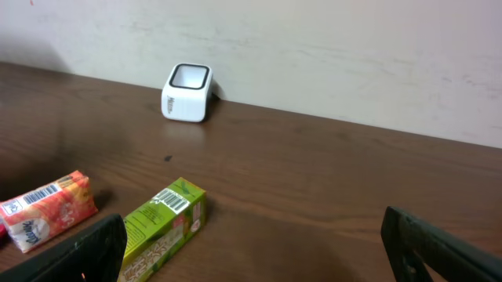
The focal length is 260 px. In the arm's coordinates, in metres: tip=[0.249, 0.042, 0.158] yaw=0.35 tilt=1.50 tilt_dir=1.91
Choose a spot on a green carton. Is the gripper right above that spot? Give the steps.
Green carton: at (167, 222)
Going straight down, the gripper lands: below the image
Error right in the image: about -0.063 m
Error up in the image: about 0.093 m
Image right, in the arm's axes = (cos(yaw), sin(yaw)) = (cos(0.35), sin(0.35)) = (0.939, 0.343)
Image up, in the arm's axes = (-sin(yaw), cos(yaw)) = (-0.343, 0.939)
Move = error right * image right + error up * image up = -0.063 * (0.939, 0.343) + 0.093 * (-0.343, 0.939) = (-0.091, 0.066) m
New position = tip + move = (0.249, 0.042) + (-0.091, 0.066) = (0.158, 0.108) m
Length of the move = sqrt((-0.091)^2 + 0.066^2) = 0.112 m
Lined up (within 0.02 m)? 0.112 >= 0.02, so no
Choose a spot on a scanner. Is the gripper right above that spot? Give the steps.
Scanner: at (187, 93)
Going straight down, the gripper lands: below the image
Error right in the image: about -0.109 m
Error up in the image: about 0.391 m
Image right, in the arm's axes = (cos(yaw), sin(yaw)) = (cos(0.35), sin(0.35)) = (0.939, 0.343)
Image up, in the arm's axes = (-sin(yaw), cos(yaw)) = (-0.343, 0.939)
Move = error right * image right + error up * image up = -0.109 * (0.939, 0.343) + 0.391 * (-0.343, 0.939) = (-0.236, 0.330) m
New position = tip + move = (0.249, 0.042) + (-0.236, 0.330) = (0.013, 0.372) m
Length of the move = sqrt((-0.236)^2 + 0.330^2) = 0.406 m
Lined up (within 0.02 m)? 0.406 >= 0.02, so no
